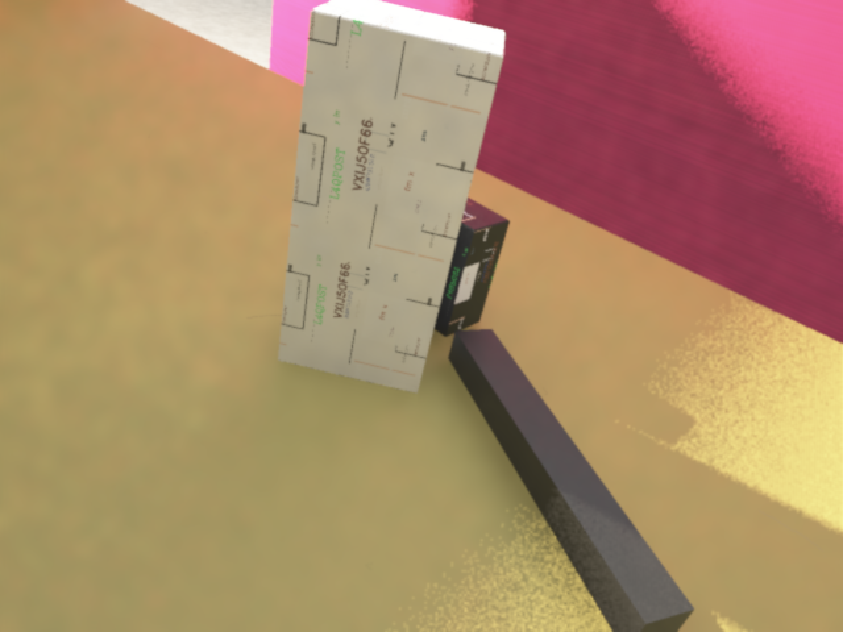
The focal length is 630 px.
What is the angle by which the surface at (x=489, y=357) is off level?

0°

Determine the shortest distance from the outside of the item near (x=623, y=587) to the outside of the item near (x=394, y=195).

0.01 m

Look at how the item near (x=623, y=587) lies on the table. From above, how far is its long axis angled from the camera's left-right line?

69°

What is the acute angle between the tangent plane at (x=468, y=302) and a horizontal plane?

90°

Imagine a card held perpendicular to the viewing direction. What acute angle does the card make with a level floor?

57°

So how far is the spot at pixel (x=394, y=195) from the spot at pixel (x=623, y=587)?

0.16 m

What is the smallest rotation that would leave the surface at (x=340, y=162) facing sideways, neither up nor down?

0°

